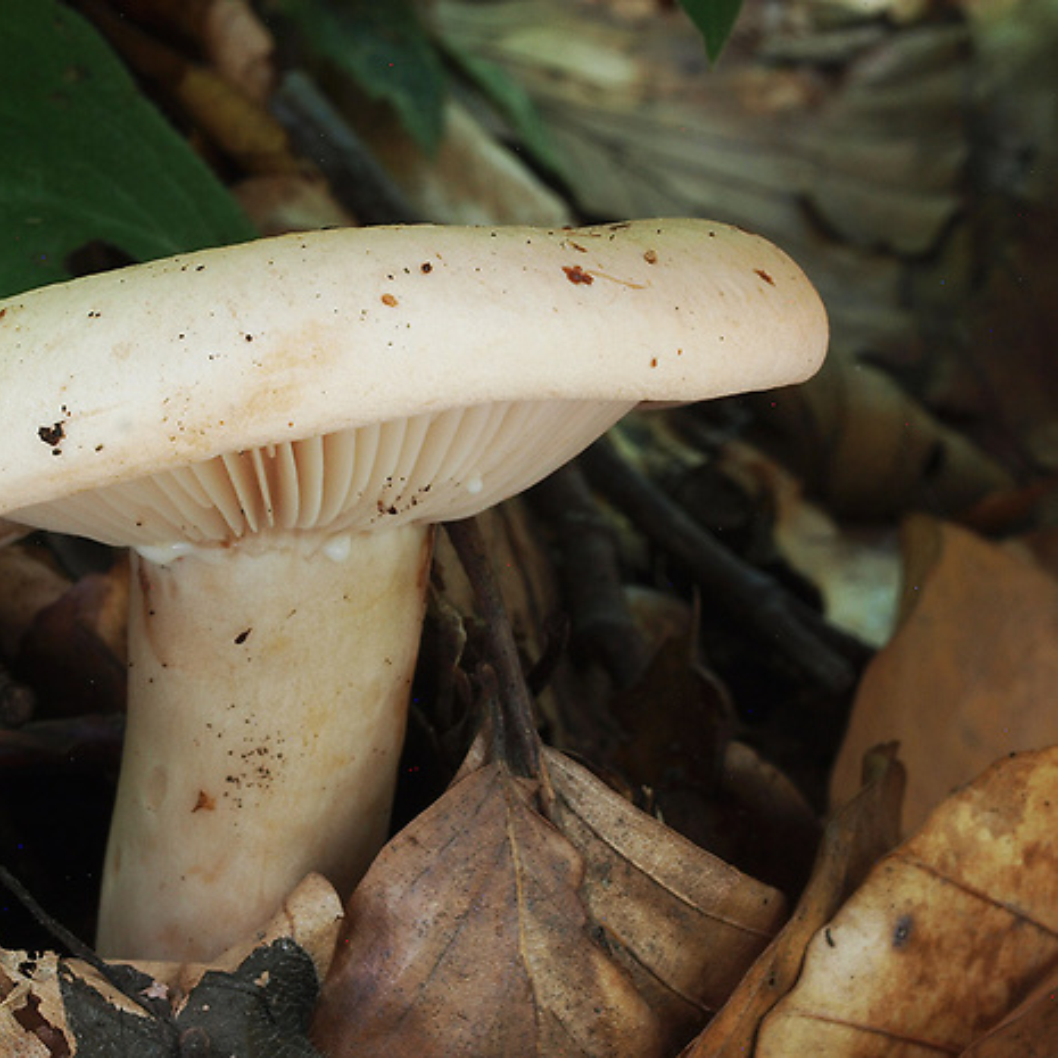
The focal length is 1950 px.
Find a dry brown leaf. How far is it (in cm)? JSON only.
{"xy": [663, 902], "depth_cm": 14.1}
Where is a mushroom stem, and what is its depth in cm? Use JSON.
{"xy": [258, 731], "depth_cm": 14.6}
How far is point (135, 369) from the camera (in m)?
0.116
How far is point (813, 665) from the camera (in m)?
0.198
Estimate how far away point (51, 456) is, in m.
0.116
